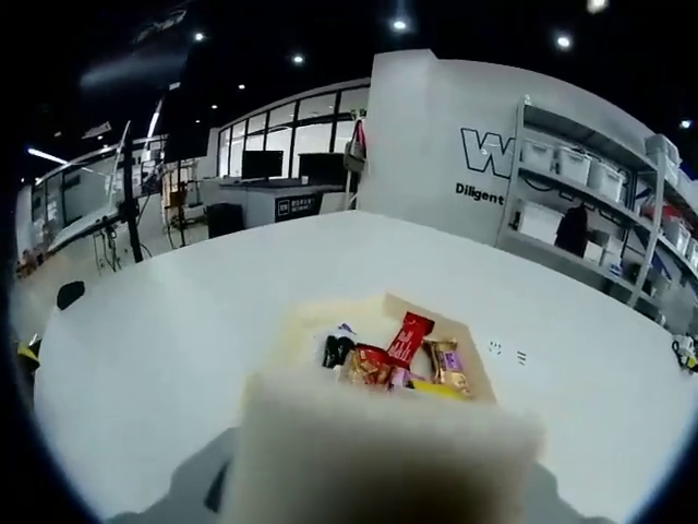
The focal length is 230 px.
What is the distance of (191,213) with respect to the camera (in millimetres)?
3242

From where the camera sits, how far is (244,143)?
4.144 meters

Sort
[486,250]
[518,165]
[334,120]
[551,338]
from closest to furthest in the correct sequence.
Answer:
[551,338], [486,250], [518,165], [334,120]

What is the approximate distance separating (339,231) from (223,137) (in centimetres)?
622.3

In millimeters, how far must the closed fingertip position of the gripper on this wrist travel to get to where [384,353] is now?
71

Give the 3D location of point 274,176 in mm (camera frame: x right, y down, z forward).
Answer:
(-1028, -1179, 2417)

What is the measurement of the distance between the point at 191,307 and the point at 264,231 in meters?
0.377

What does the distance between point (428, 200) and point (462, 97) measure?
1.249 m

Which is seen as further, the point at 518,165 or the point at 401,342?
the point at 518,165

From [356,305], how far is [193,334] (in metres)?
0.206

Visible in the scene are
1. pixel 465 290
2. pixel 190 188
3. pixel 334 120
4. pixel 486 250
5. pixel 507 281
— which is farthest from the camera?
pixel 190 188

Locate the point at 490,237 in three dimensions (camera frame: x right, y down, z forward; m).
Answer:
(1.316, -0.385, 2.050)

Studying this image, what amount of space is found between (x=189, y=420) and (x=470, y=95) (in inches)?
109.19

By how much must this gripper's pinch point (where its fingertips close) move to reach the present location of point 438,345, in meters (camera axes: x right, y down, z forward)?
(0.069, 0.017, 0.092)

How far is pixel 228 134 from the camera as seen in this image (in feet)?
14.174

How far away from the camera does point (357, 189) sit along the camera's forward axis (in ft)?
8.180

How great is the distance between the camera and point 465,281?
43.4cm

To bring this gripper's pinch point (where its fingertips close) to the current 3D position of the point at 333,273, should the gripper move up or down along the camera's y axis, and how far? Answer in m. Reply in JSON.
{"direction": "up", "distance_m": 0.059}

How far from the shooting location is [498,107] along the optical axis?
4.989 feet

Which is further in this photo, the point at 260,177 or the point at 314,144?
the point at 314,144

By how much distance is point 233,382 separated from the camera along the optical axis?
174mm

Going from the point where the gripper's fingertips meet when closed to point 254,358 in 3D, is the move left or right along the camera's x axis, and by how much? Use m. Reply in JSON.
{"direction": "left", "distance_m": 0.120}

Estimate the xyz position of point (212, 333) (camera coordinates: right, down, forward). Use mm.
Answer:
(-176, 69, 224)

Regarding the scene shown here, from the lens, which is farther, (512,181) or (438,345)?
(512,181)

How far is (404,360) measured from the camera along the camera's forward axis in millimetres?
201

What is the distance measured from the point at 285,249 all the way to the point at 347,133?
10.616 feet

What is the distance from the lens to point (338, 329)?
24.1 centimetres
